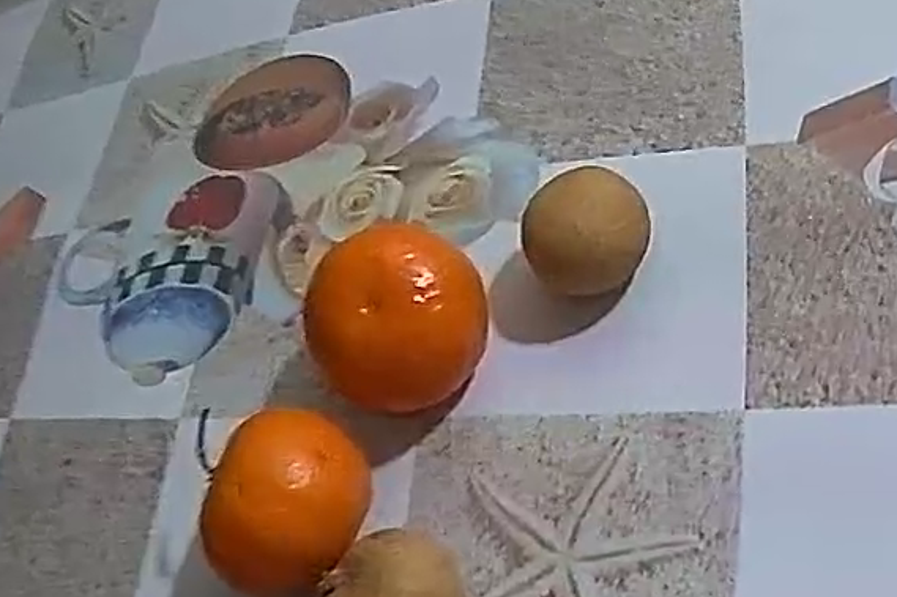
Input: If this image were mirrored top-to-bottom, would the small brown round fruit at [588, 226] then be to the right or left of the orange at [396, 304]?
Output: right
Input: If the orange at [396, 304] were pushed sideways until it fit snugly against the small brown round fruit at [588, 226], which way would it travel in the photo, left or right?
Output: right
